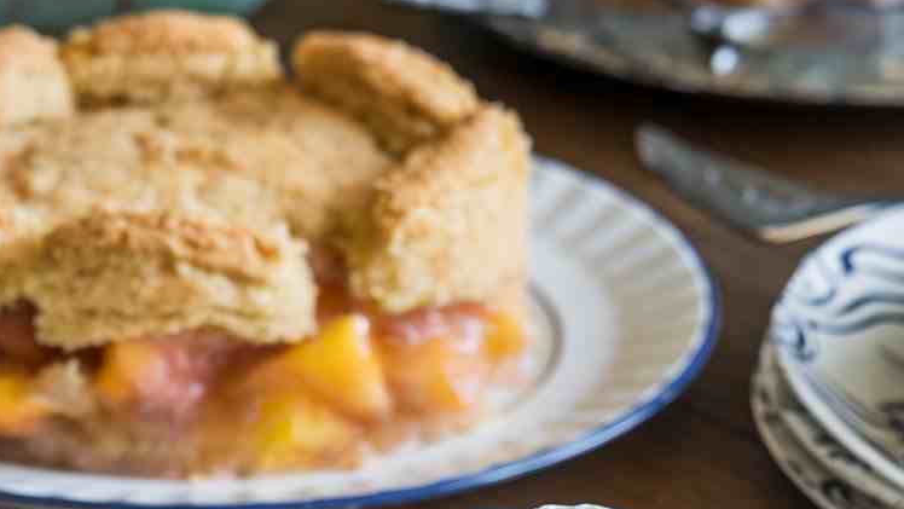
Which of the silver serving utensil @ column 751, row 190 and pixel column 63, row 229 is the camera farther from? The silver serving utensil @ column 751, row 190.
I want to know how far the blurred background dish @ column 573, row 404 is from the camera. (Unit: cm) 71.0cm.
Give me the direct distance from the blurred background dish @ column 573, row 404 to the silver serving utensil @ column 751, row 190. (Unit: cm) 13.4cm.
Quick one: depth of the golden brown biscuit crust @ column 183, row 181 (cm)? 71.7cm.
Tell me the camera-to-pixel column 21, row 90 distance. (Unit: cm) 76.1cm.
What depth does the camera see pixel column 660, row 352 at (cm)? 72.1cm.
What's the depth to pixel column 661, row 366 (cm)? 71.2cm.
